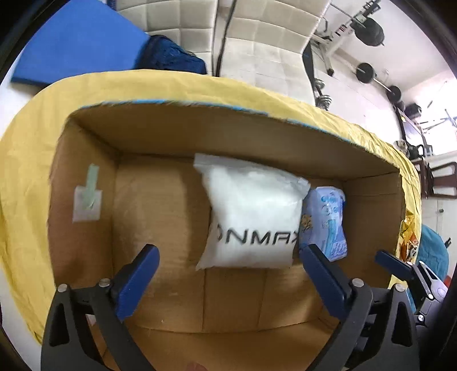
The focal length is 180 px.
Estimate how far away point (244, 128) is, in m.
0.13
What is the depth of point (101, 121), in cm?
10.8
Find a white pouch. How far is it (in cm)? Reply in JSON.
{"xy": [251, 211], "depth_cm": 16.2}
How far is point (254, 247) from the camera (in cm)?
16.3
